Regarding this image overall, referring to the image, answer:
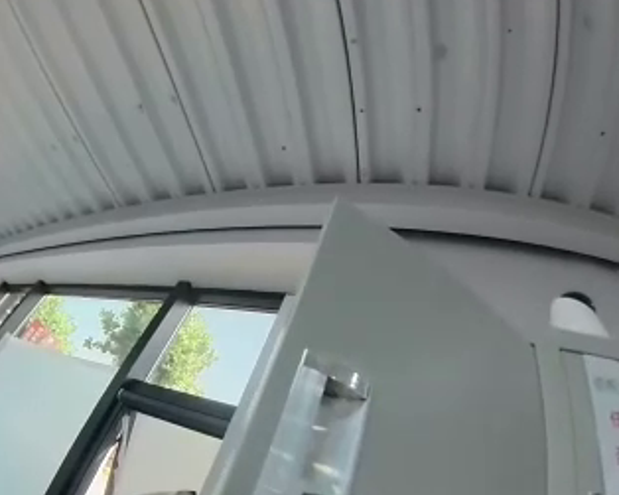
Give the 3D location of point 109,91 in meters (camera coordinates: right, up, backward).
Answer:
(-0.936, 0.861, -1.319)

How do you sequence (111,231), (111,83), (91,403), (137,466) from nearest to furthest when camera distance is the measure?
(137,466) < (91,403) < (111,83) < (111,231)

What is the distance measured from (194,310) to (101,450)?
885 millimetres

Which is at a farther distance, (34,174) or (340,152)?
(34,174)

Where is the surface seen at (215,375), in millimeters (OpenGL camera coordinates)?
(-407, -554, -1182)

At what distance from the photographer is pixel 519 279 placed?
1038 millimetres

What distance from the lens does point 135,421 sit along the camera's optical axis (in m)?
1.025

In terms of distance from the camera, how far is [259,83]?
1.252m

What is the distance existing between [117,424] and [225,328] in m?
0.709

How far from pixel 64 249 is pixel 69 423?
134.3cm

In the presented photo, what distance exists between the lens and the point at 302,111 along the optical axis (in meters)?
1.286

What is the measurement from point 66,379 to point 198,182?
4.472 feet

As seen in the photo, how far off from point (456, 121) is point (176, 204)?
135.5cm

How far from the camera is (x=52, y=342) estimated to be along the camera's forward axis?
152.0cm

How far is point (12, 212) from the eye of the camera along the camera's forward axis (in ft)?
6.626

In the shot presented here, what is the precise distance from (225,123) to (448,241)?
1.073 meters

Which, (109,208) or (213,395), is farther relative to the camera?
(109,208)

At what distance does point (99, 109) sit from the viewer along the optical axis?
1.381 metres

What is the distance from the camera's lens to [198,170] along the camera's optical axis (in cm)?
153.3

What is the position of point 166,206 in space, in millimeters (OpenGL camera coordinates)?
(-773, 264, -1585)

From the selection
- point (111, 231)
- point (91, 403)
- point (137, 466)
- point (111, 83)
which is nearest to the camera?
point (137, 466)

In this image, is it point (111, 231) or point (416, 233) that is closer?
point (416, 233)

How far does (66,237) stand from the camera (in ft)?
5.840
